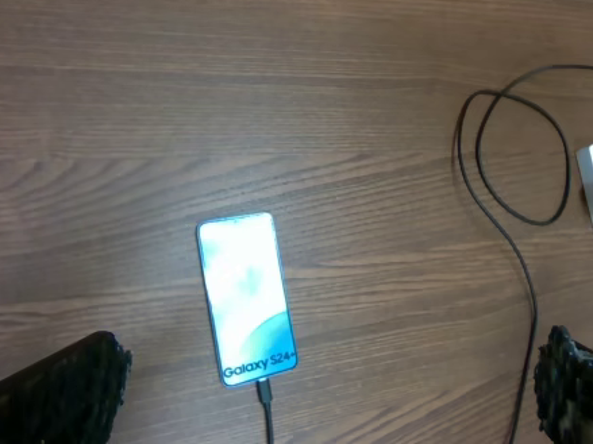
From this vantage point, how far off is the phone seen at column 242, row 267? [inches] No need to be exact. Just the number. 17
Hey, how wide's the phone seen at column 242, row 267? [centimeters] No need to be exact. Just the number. 8
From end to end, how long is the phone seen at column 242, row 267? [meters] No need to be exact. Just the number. 0.16
